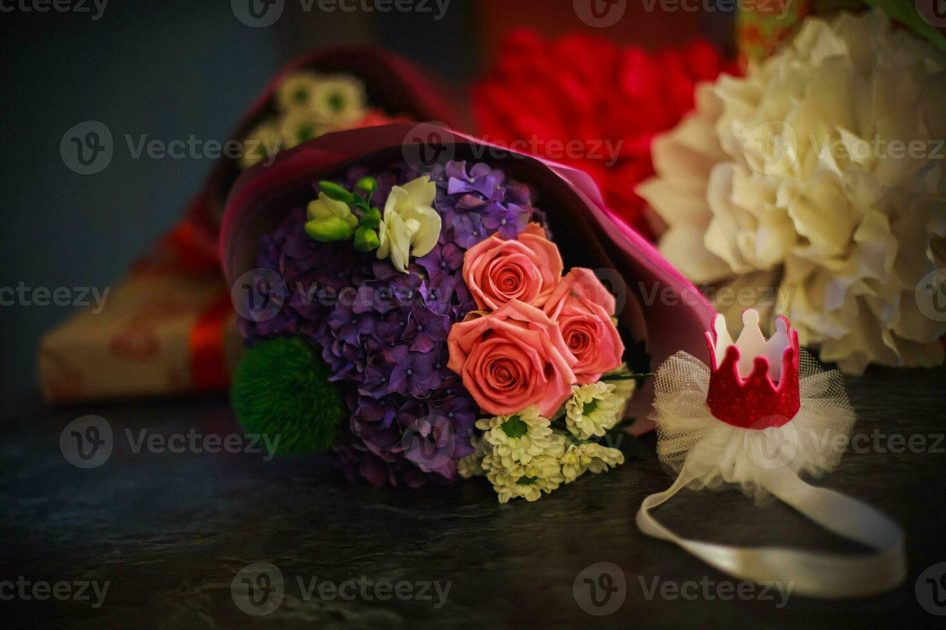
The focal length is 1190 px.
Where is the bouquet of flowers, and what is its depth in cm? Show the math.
Position in the image: (440, 313)
Opposite edges: (224, 260), (697, 343)
Size in the image = √((697 − 224)² + (343 − 260)²) = 480 px
True size ≈ 24.6 cm
Distance from the camera = focal length × true size ÷ size in the image = 1190 × 24.6 ÷ 480 = 61.0 cm
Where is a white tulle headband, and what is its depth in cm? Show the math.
Position in the image: (767, 457)
Opposite edges: (685, 352), (861, 596)
Size in the image = √((861 − 685)² + (596 − 352)²) = 301 px
True size ≈ 14.7 cm
Distance from the camera = focal length × true size ÷ size in the image = 1190 × 14.7 ÷ 301 = 58.1 cm
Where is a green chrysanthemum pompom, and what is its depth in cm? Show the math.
Position in the image: (287, 396)
Opposite edges: (250, 348), (327, 449)
Size in the image = √((327 − 250)² + (449 − 348)²) = 127 px
True size ≈ 6.6 cm
Distance from the camera = focal length × true size ÷ size in the image = 1190 × 6.6 ÷ 127 = 61.8 cm
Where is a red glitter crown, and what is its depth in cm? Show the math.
Position in the image: (764, 376)
Opposite edges: (746, 311), (760, 428)
Size in the image = √((760 − 746)² + (428 − 311)²) = 118 px
True size ≈ 5.7 cm
Distance from the camera = focal length × true size ÷ size in the image = 1190 × 5.7 ÷ 118 = 57.5 cm
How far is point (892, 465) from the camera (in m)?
0.60
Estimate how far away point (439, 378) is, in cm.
59.4
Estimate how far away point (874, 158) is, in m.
0.70
